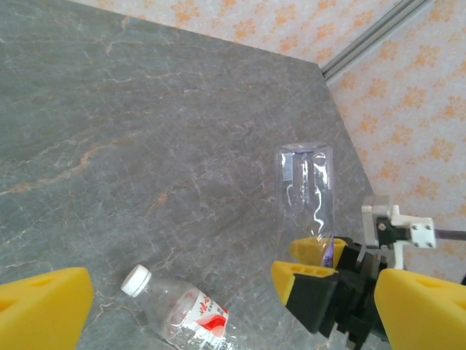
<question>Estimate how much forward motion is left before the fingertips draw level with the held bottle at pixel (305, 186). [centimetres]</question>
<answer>17.5</answer>
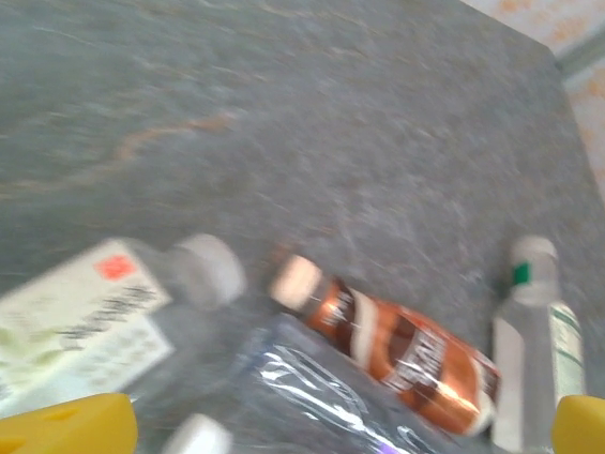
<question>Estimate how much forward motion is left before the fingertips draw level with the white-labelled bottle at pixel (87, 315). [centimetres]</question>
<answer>7.3</answer>
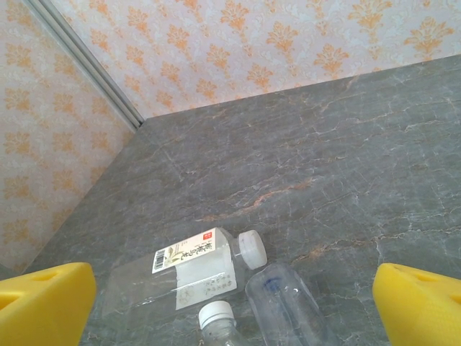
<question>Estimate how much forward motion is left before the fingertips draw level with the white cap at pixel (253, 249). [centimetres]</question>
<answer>15.7</answer>
